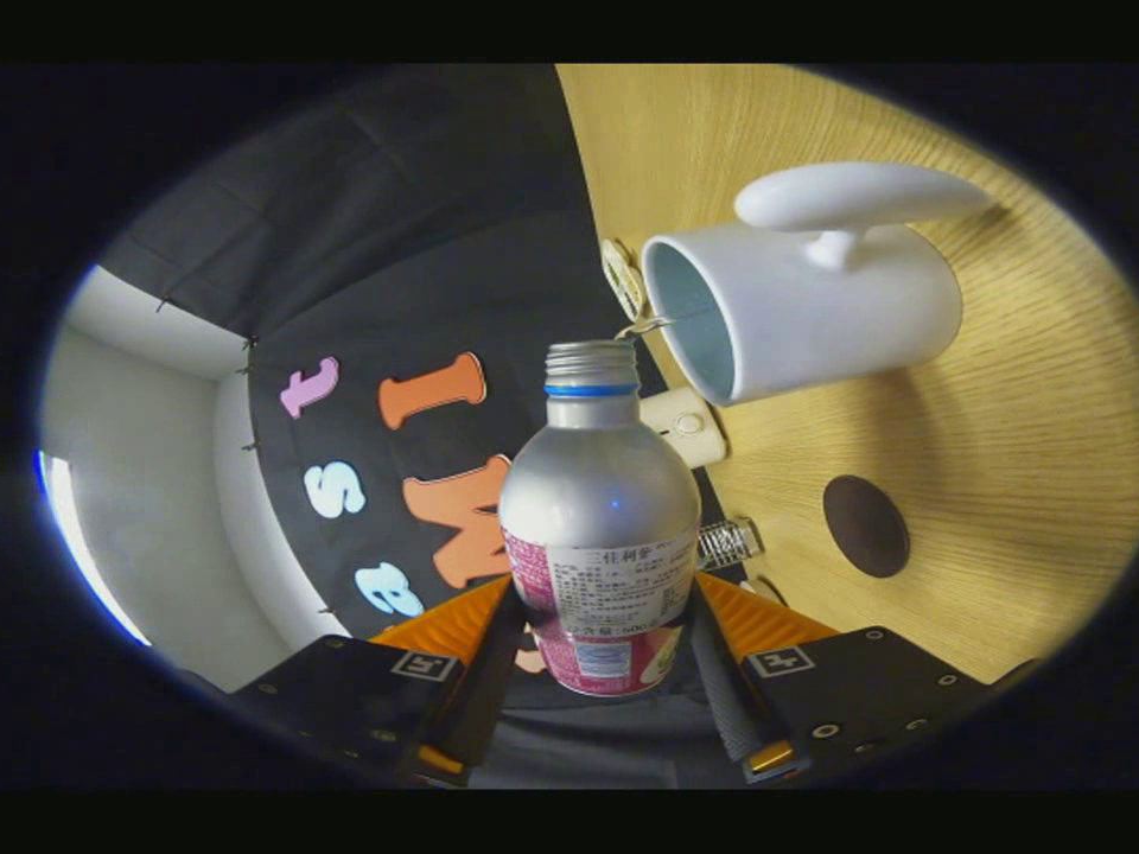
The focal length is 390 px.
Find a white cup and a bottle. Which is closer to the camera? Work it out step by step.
White cup: at (805, 294), depth: about 7.0 cm
Bottle: at (599, 505), depth: about 9.4 cm
Comparison: 7.0 < 9.4
Answer: white cup
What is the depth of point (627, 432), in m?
0.10
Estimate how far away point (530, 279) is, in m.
0.69
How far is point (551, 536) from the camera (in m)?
0.10
